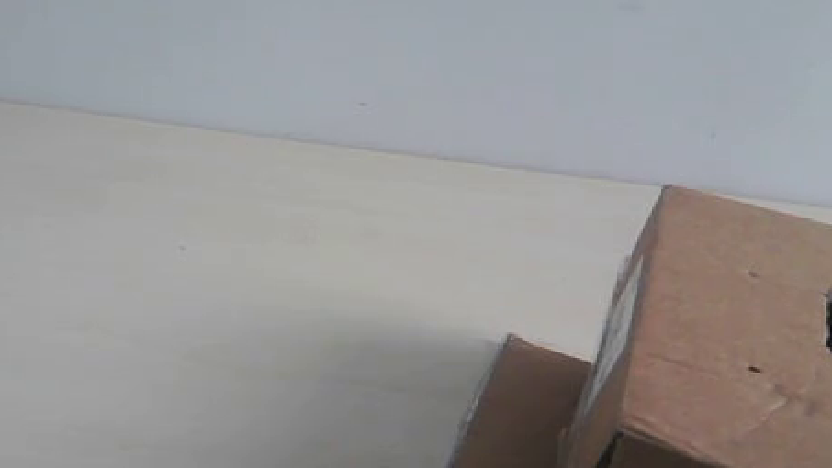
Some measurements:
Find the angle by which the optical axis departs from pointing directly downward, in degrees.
62
